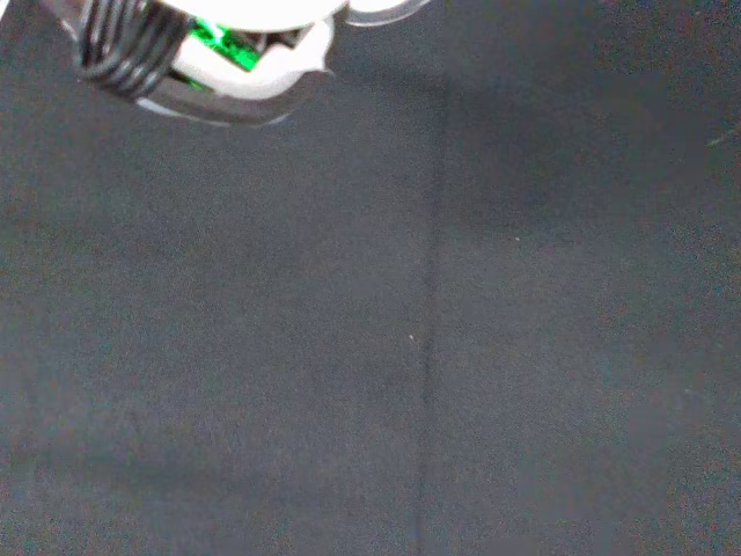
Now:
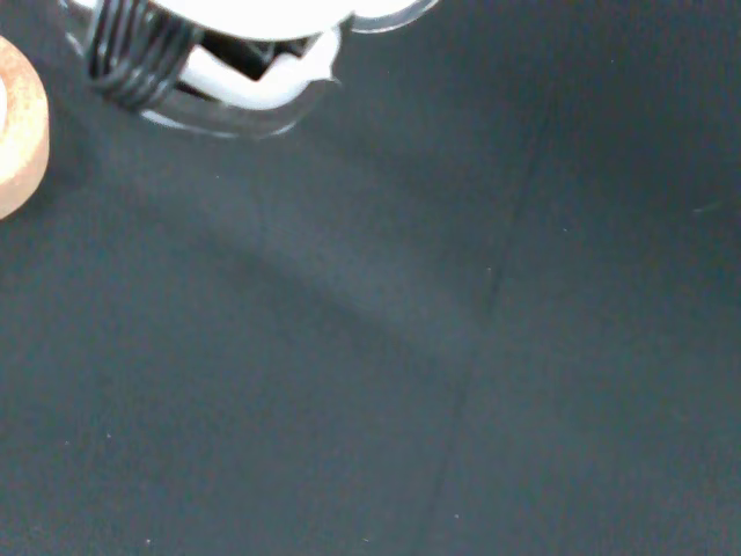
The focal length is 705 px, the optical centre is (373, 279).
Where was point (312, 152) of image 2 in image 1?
[94, 276]
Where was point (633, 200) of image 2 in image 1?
[606, 171]
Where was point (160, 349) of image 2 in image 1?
out of view
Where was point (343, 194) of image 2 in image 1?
[154, 319]
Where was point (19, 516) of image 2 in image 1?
out of view
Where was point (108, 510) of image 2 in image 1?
out of view
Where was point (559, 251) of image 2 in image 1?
[515, 282]
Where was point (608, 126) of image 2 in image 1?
[536, 89]
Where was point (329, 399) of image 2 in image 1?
out of view
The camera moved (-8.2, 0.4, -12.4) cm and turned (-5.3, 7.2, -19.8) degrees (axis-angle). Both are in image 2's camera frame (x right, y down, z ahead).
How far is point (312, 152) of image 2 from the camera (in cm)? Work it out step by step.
Same point in image 1: (94, 276)
Lens distortion: small
Without the rotation = (94, 276) rotated by (5.3, -7.2, 19.8) degrees = (14, 92)
Parallax in x = 14 − 312 = -298 px
Pixels from centre = 14 − 373 = -359 px
Depth = (focal length × move right − pixels from centre × move ahead) / parallax = (705 × (-8.2) − (-359) × (-12.4)) / (-298) = (-5781 − 4451.6) / (-298) = -10232.6 / (-298) = 34.3 cm
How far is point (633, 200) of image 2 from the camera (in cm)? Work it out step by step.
Same point in image 1: (606, 171)
Lens distortion: small
Without the rotation = (606, 171) rotated by (5.3, -7.2, 19.8) degrees = (548, 179)
Parallax in x = 548 − 633 = -85 px
Pixels from centre = 548 − 373 = 175 px
Depth = (focal length × move right − pixels from centre × move ahead) / parallax = (705 × (-8.2) − 175 × (-12.4)) / (-85) = (-5781 − (-2170)) / (-85) = -3611 / (-85) = 42.5 cm
